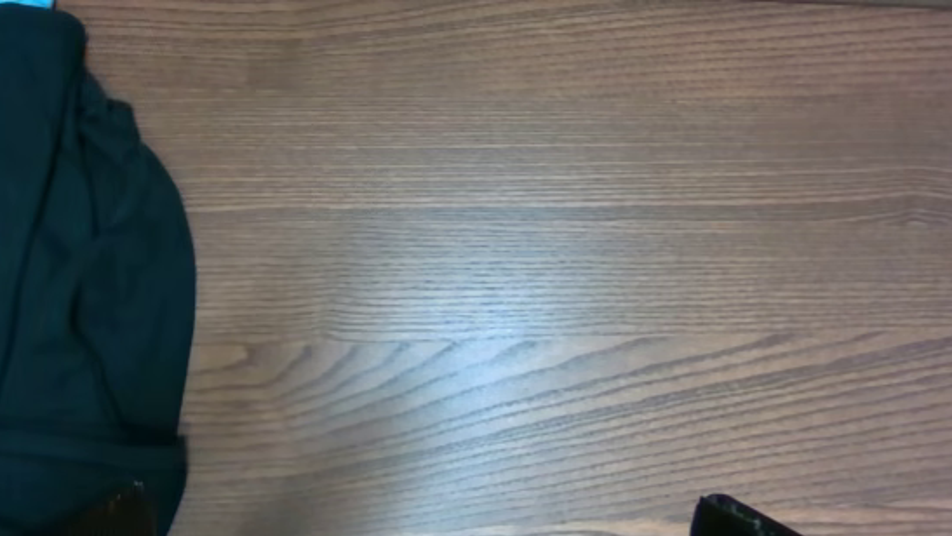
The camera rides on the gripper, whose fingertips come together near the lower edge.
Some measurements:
What left-right shift would put the TCP in line with the black garment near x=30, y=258, in cm? Roughly is fine.
Left: 22 cm.

Does the TCP fall short of the black garment after 40 cm along its heading?
Nope.

